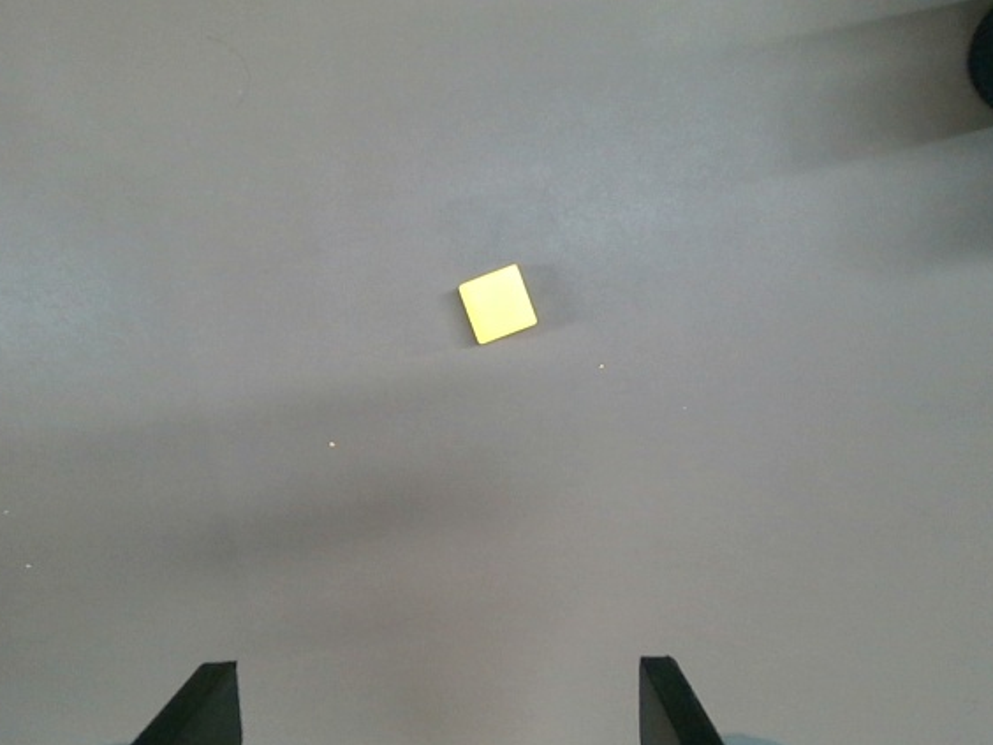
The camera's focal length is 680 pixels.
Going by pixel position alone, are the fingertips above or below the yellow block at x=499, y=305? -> below
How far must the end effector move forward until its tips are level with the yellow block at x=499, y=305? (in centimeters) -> 37.8 centimeters
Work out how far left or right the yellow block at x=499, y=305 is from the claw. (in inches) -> right by 1.0 inches
